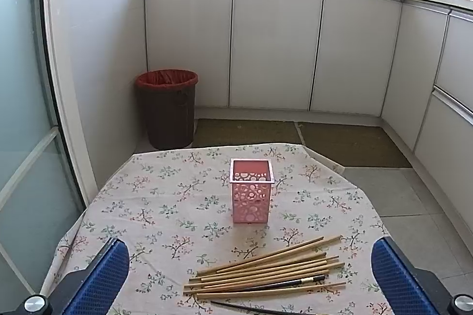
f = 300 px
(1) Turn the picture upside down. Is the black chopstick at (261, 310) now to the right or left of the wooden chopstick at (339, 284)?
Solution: right
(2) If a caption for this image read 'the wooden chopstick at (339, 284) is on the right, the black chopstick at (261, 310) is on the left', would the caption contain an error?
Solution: no
